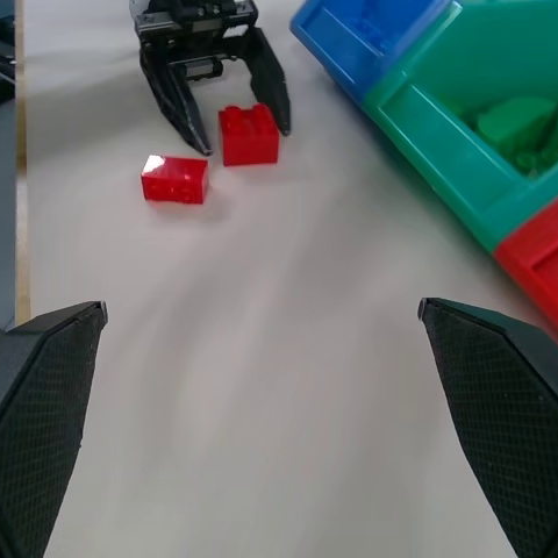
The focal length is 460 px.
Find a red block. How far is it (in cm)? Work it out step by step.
Position in the image: (251, 138)
Edge pixels: (222, 136), (278, 133)
Apparent size = sqrt((278 - 222)^2 + (136 - 133)^2) = 56 px
Actual size ≈ 3.1 cm
Distance from the camera = focal length * actual size / apparent size = 460 * 3.1 / 56 = 25.5 cm
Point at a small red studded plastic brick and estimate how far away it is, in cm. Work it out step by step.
Position in the image: (171, 179)
Edge pixels: (142, 176), (208, 182)
Apparent size = sqrt((208 - 142)^2 + (182 - 176)^2) = 66 px
Actual size ≈ 3.4 cm
Distance from the camera = focal length * actual size / apparent size = 460 * 3.4 / 66 = 23.7 cm
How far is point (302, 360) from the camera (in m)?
0.19
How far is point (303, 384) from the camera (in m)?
0.18
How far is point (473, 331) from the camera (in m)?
0.08
